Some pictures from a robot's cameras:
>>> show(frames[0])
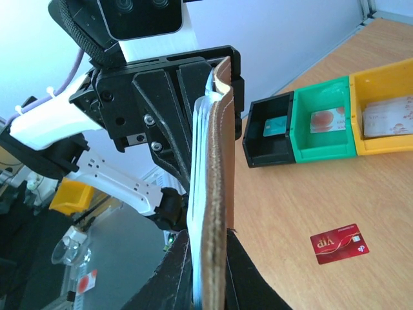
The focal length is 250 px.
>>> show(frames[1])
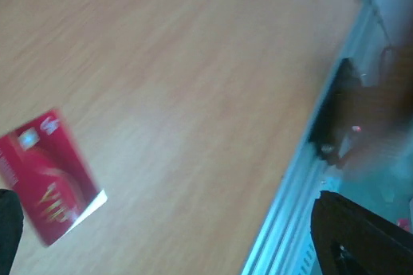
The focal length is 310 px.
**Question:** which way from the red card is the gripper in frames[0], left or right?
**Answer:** left

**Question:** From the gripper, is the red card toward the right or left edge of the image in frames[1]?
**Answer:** left

